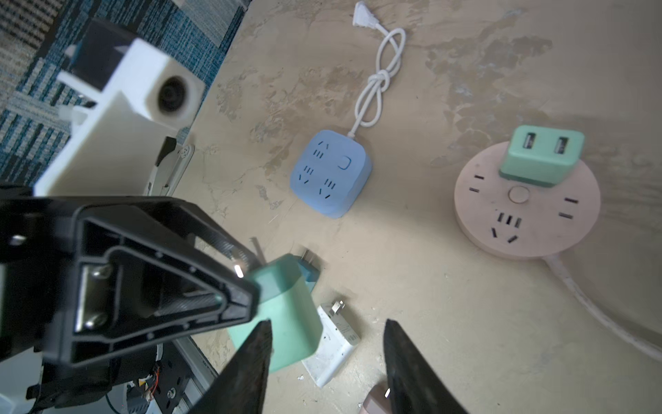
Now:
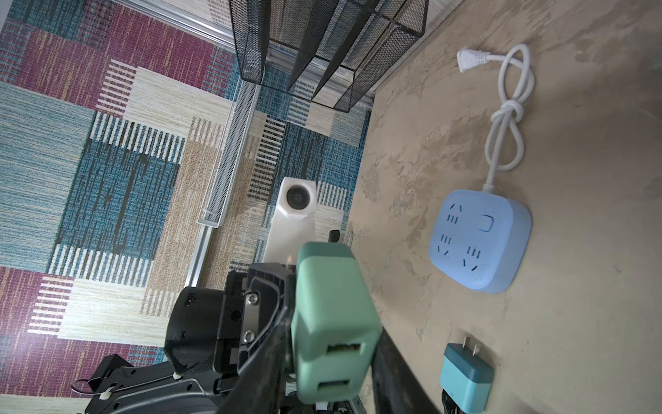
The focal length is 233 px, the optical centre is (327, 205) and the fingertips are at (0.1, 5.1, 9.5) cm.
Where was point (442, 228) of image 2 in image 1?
[307, 160]
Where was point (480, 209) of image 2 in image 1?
[343, 151]
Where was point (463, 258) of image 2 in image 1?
[320, 188]
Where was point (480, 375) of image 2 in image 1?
[311, 276]
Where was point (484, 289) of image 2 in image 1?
[330, 213]
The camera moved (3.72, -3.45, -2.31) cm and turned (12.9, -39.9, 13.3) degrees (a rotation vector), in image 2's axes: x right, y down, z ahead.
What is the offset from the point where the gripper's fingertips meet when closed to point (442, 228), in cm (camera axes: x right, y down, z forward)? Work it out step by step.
Same point in image 1: (307, 160)
Lens distortion: small
Corrected for the turn = (307, 160) rotated by (-12.9, 39.9, -13.3) degrees = (482, 196)
Parallax in x = 482 - 442 = 40 px
Pixels from centre = 482 - 327 = 155 px
Depth = (focal length * move right - pixels from centre * move ahead) / parallax = (233 * 3.72 - 155 * (-2.31)) / 40 = (866.76 - (-358.05)) / 40 = 1224.81 / 40 = 30.6 cm
Right of the camera: about 15.1 cm
Down from the camera: about 2.8 cm
Offset = (right, down, depth) - fingertips = (15.1, 2.8, 30.6) - (0.1, 5.1, 9.5) = (15.0, -2.3, 21.1) cm
Between the fingers? no
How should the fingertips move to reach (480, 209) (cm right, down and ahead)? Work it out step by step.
Same point in image 1: (343, 151)
Lens distortion: small
Corrected for the turn = (343, 151) rotated by (-12.9, 39.9, -13.3) degrees = (531, 171)
Parallax in x = 531 - 480 = 51 px
Pixels from centre = 531 - 327 = 204 px
Depth = (focal length * move right - pixels from centre * move ahead) / parallax = (233 * 3.72 - 204 * (-2.31)) / 51 = (866.76 - (-471.24)) / 51 = 1338 / 51 = 26.2 cm
Right of the camera = (x - centre x) * depth / focal length = (480 - 327) * 26.2 / 233 = 17.2 cm
Down from the camera = (y - centre y) * depth / focal length = (209 - 205) * 26.2 / 233 = 0.4 cm
Offset = (right, down, depth) - fingertips = (17.2, 0.4, 26.2) - (0.1, 5.1, 9.5) = (17.1, -4.7, 16.7) cm
Between the fingers? no
